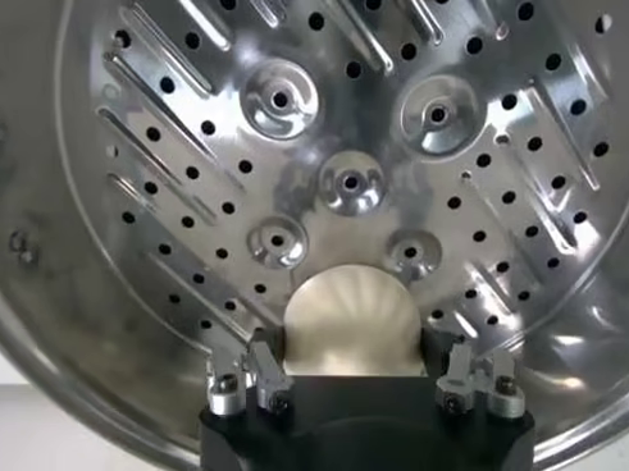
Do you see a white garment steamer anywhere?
No
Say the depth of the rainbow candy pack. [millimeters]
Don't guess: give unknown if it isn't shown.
unknown
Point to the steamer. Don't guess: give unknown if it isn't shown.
[85, 167]
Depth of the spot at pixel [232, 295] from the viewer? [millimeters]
Approximately 246 millimetres
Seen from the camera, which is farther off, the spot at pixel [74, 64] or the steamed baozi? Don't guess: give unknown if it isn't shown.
The steamed baozi
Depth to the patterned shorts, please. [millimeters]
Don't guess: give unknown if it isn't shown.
unknown
